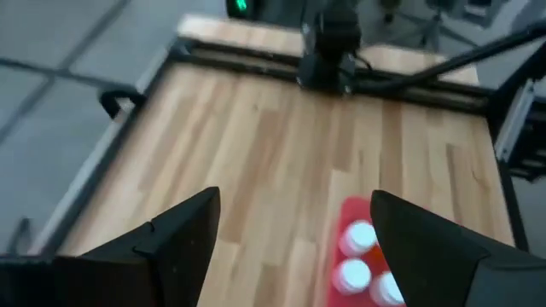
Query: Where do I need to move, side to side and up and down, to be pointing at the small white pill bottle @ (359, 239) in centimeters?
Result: right by 10.8 cm, then down by 18.7 cm
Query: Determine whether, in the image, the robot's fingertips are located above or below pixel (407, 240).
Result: above
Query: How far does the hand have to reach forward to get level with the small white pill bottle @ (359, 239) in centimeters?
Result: 22.8 cm
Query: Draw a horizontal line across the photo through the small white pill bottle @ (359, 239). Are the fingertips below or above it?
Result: above
